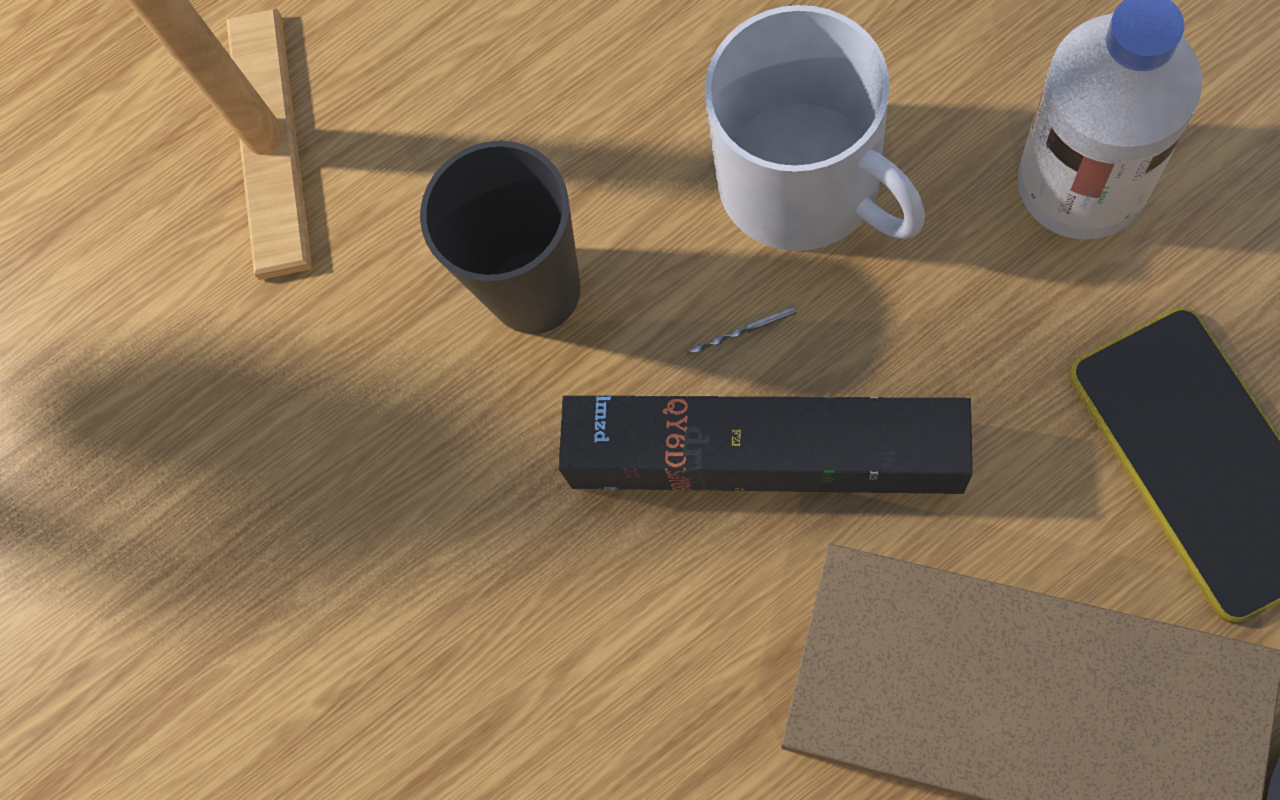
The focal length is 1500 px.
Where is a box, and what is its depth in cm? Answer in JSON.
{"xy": [767, 443], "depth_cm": 71.9}
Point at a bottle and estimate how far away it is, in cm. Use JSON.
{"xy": [1109, 119], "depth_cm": 66.5}
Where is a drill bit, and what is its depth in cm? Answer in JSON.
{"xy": [745, 329], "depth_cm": 77.9}
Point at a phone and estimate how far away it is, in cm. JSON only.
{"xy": [1194, 454], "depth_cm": 73.1}
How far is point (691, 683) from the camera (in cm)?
73.5
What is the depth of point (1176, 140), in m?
0.688
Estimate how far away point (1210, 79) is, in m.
0.793
